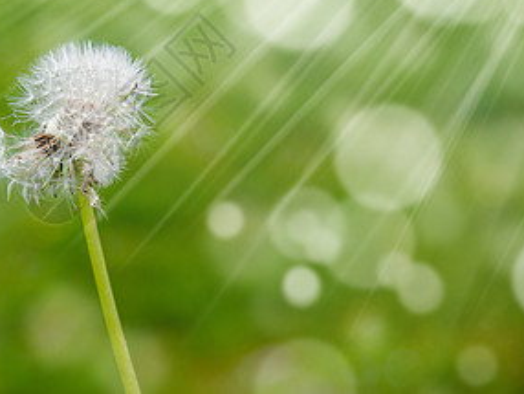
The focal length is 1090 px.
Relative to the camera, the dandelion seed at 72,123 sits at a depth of twenty-five centimetres.
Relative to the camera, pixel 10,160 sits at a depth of twenty-five centimetres.
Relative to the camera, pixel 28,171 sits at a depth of twenty-five centimetres.
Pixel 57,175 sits twenty-five centimetres from the camera.
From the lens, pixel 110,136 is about twenty-five centimetres away.
